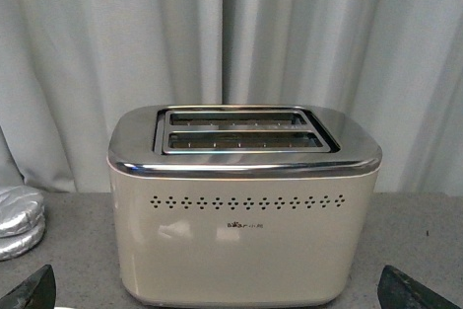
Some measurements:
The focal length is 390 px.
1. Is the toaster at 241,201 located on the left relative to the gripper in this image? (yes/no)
no
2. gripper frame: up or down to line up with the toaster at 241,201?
down
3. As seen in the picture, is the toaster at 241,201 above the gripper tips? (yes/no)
yes
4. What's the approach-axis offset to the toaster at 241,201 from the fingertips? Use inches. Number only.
8
